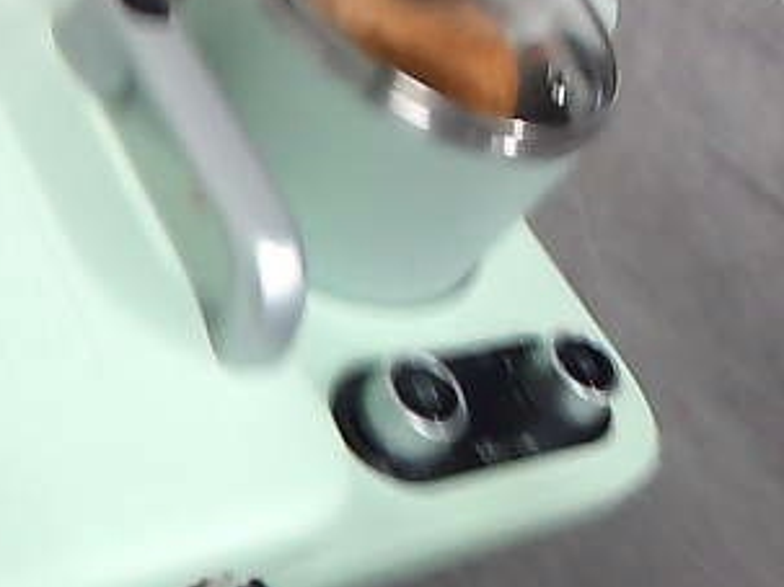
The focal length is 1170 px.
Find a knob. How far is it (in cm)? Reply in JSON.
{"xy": [417, 415], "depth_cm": 38.7}
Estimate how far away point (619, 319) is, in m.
0.606
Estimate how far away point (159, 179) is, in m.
0.369
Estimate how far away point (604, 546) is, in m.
0.496
